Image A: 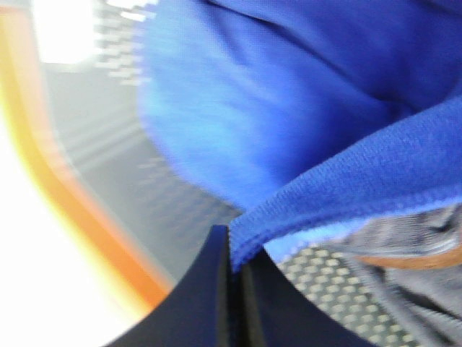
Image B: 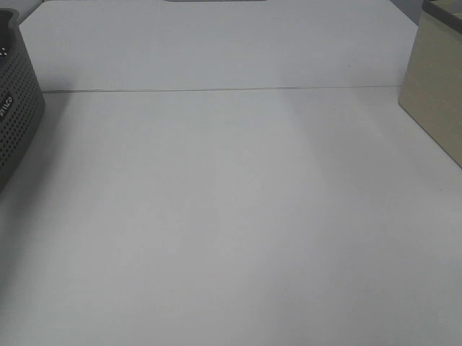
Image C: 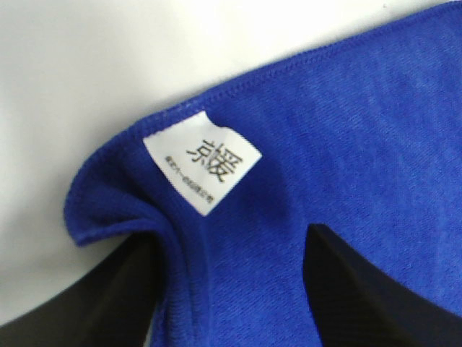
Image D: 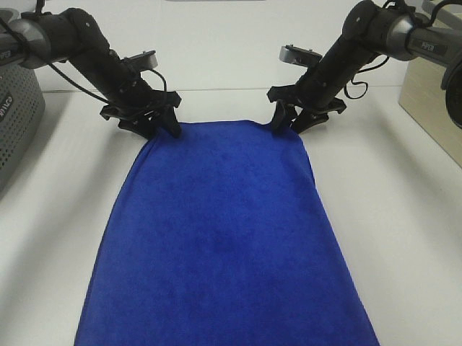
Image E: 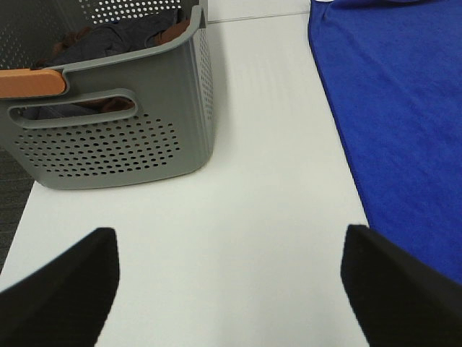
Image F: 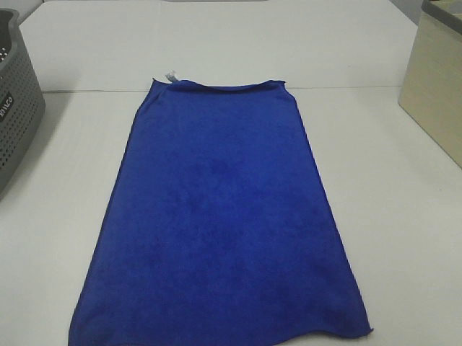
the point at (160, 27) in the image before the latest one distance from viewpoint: 61.1 cm
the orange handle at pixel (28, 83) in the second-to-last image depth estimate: 30.4 cm
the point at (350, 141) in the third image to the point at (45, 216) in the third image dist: 11.5 cm
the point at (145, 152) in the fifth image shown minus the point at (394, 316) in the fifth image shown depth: 31.6 cm
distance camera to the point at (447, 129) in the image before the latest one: 47.6 cm
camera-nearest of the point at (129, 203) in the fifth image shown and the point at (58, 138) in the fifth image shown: the point at (58, 138) in the fifth image shown
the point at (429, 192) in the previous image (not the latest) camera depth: 41.5 cm
